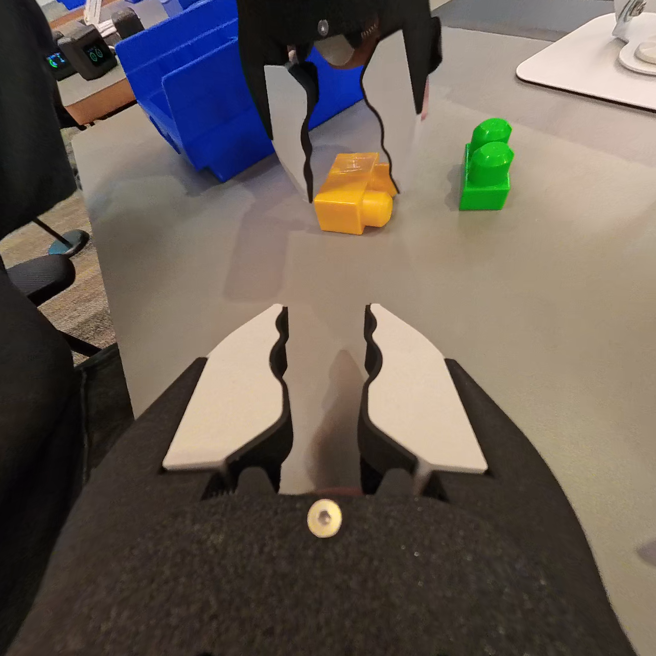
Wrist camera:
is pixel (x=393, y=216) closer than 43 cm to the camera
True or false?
true
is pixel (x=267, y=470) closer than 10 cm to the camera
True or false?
true
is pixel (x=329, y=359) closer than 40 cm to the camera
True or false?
true
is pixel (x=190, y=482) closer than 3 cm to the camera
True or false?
false
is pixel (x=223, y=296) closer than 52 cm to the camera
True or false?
true
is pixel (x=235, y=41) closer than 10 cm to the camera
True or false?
false
